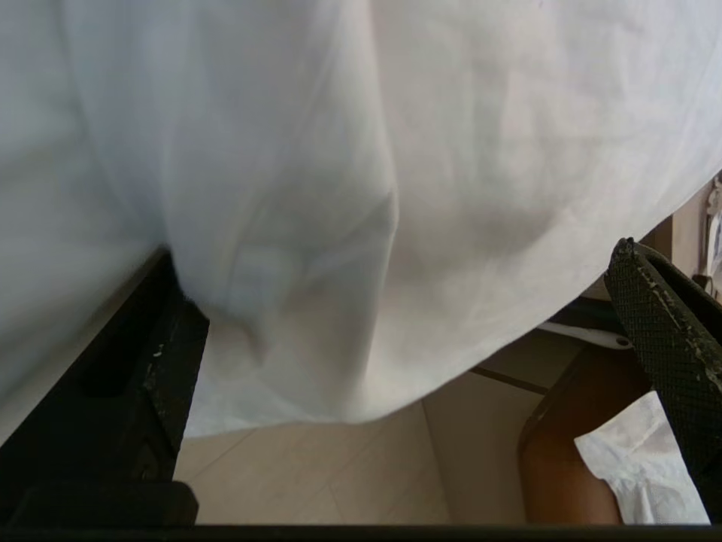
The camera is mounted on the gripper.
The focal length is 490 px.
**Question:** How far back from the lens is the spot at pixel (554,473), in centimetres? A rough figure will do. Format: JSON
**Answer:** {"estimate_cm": 70}

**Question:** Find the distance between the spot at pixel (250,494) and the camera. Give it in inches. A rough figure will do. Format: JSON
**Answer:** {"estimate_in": 32}

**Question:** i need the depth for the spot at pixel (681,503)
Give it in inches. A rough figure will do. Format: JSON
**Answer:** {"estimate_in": 25}

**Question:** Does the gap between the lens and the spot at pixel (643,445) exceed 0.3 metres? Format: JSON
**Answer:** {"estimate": true}

